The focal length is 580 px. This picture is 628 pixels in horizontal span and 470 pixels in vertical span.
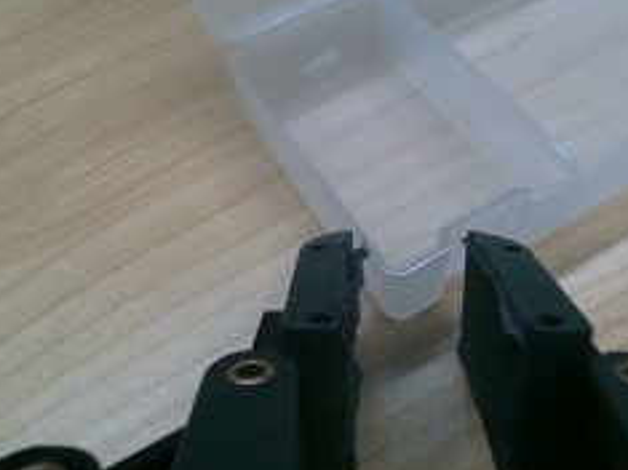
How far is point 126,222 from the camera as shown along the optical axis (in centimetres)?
13.5

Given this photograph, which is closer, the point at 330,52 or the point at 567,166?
the point at 567,166

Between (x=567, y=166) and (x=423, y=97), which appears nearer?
(x=567, y=166)

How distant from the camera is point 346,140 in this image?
0.140m

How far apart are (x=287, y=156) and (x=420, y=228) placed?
3.6cm

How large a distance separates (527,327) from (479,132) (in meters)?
0.067

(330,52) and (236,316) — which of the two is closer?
(236,316)

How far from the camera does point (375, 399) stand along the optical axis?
4.15 inches

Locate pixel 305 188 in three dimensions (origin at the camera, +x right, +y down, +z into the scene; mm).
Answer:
(-2, -10, 129)

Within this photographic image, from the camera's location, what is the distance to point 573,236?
108mm

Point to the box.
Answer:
[415,156]

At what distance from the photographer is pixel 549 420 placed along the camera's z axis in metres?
0.071

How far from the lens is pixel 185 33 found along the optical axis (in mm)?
169

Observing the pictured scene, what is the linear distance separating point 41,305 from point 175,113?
0.057m

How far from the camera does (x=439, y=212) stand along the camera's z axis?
0.121 meters

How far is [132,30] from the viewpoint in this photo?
17.3cm

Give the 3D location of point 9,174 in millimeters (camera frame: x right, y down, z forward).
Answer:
(-75, -15, 148)

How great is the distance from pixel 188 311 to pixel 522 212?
68 mm
